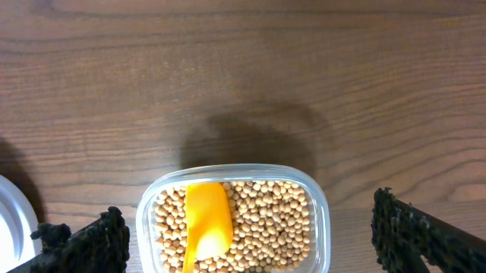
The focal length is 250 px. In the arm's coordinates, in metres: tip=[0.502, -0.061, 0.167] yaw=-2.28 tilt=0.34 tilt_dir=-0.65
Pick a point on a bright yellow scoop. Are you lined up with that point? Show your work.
Bright yellow scoop: pixel (208, 216)
Where the gripper would land: (244, 166)
Offset right in the image: about -0.028 m
Offset up in the image: about -0.038 m
Image right, in the arm's axes = (cos(yaw), sin(yaw)) = (cos(-2.28), sin(-2.28)) = (-0.651, -0.759)
Image up, in the arm's axes = (-sin(yaw), cos(yaw)) = (0.759, -0.651)
Move = offset right * image right + offset up * image up = -0.028 * (-0.651, -0.759) + (-0.038) * (0.759, -0.651) = (-0.011, 0.046) m
New position = tip + move = (0.502, -0.061) + (-0.011, 0.046) = (0.491, -0.015) m
Distance to move = sqrt((-0.011)^2 + 0.046^2) = 0.047 m
Lined up (within 0.02 m)? 0.047 >= 0.02, so no
